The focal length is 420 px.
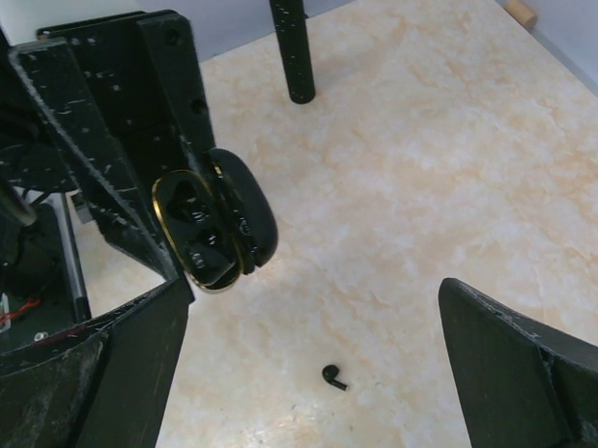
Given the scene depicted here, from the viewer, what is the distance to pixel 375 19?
656 millimetres

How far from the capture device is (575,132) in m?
0.516

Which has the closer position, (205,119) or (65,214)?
(205,119)

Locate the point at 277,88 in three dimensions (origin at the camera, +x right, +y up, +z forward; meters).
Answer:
(-0.030, 0.199, 0.619)

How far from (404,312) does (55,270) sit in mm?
416

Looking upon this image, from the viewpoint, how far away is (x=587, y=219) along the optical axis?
46.3cm

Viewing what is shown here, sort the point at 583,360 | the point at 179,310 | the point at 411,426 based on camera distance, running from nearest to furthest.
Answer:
the point at 583,360 < the point at 179,310 < the point at 411,426

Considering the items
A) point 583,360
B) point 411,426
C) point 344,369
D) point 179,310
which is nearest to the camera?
point 583,360

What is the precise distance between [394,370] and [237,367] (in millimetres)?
167

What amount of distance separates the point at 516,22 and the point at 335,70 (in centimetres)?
28.6

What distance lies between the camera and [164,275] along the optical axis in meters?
0.194

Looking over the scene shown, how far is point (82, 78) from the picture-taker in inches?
7.15

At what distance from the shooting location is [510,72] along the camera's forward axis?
1.878 feet

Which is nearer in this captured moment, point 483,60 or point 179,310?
point 179,310

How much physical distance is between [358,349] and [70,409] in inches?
15.27

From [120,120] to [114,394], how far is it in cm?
15.2

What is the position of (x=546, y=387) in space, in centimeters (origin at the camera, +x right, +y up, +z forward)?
(4.7, -3.1, 7.6)

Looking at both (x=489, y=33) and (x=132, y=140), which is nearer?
(x=132, y=140)

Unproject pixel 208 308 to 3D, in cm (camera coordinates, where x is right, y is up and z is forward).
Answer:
(-10.3, -9.7, 48.4)

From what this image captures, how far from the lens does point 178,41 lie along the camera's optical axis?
7.70 inches

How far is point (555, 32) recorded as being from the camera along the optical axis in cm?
59.4

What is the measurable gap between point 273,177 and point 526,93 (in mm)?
363

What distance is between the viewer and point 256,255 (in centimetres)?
16.5
